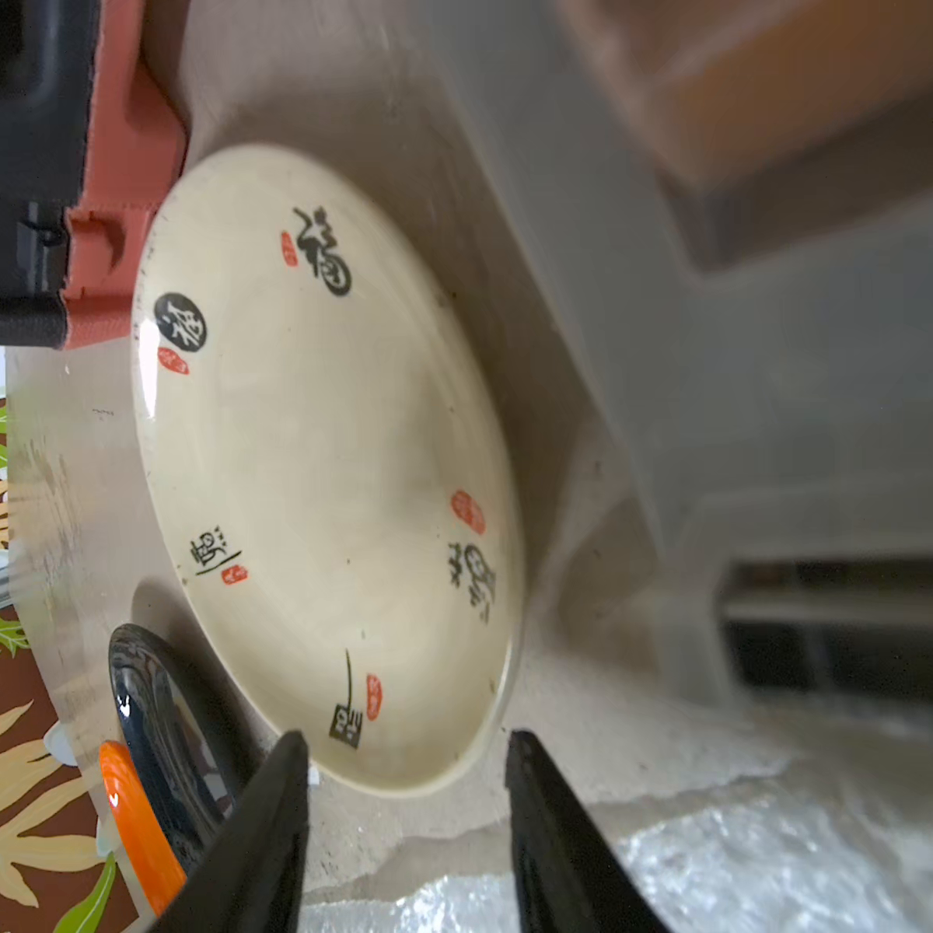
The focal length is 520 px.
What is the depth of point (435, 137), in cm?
9.7
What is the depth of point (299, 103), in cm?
12.0
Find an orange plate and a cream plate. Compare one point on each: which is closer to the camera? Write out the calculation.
Orange plate: at (128, 811), depth ≈ 39.1 cm
Cream plate: at (330, 483), depth ≈ 14.1 cm
Compare the depths: 14.1 < 39.1
Closer to the camera: cream plate
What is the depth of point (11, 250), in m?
0.15
